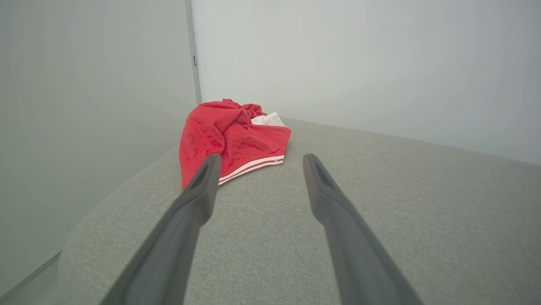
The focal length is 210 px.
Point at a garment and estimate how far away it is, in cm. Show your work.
Pixel: (220, 131)
Edges: (179, 147), (290, 133)
Size in the image = √((290 - 179)² + (147 - 133)²) = 112 px
Actual size ≈ 19.4 cm
Depth = focal length · actual size / size in the image = 210 · 19.4 / 112 = 36.4 cm
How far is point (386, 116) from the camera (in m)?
0.680
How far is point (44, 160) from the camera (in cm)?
44.4
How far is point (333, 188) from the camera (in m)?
0.080
